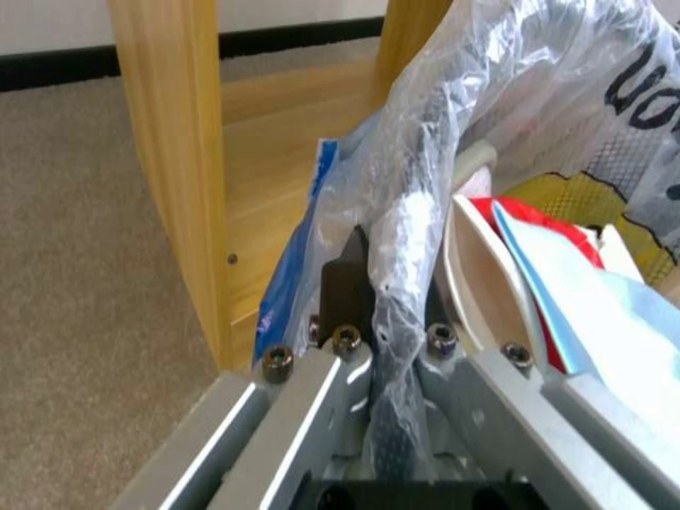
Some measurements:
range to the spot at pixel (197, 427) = 7.3 cm
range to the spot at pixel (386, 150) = 12.5 cm
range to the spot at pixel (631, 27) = 13.6 cm
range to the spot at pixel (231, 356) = 45.2 cm
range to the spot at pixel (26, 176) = 58.4 cm
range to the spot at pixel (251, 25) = 89.3 cm
